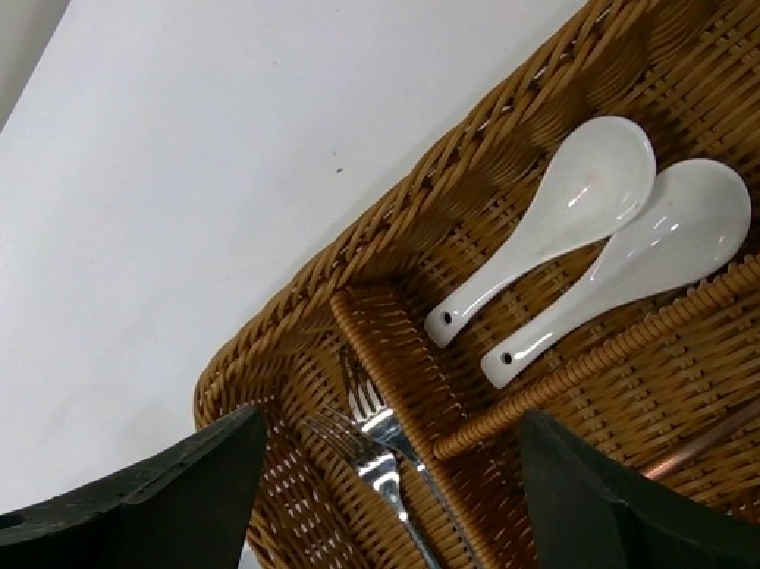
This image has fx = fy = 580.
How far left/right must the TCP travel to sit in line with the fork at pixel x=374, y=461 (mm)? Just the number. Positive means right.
-15

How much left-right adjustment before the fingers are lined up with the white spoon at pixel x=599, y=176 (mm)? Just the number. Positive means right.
79

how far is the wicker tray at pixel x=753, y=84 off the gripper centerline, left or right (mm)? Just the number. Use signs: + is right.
134

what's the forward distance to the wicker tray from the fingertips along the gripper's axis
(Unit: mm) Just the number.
134

